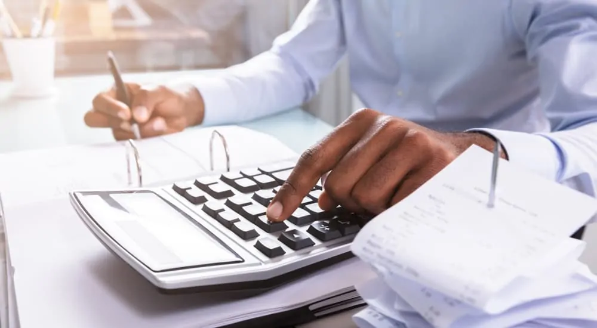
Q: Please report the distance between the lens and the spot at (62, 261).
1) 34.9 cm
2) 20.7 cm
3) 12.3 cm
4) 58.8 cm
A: 4) 58.8 cm
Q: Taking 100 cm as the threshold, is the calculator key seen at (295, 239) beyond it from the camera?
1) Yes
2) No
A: 2) No
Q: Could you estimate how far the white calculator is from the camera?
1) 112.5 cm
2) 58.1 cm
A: 2) 58.1 cm
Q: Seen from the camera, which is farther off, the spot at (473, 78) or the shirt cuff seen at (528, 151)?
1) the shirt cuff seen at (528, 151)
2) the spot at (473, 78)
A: 2) the spot at (473, 78)
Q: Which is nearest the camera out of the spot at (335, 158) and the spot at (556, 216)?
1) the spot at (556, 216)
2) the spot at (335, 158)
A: 1) the spot at (556, 216)
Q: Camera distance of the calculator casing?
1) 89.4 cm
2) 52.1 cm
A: 2) 52.1 cm
